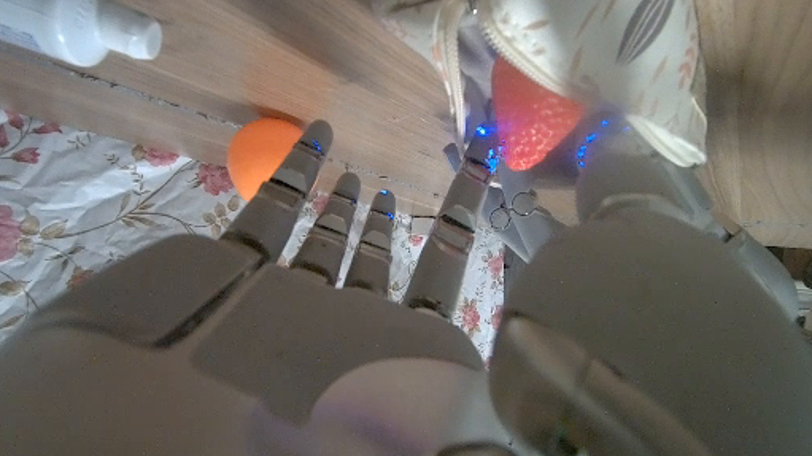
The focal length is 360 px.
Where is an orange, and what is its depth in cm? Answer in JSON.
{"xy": [264, 139], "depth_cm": 27.8}
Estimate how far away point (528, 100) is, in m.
0.125
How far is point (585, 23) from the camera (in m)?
0.093
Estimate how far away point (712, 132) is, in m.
0.212
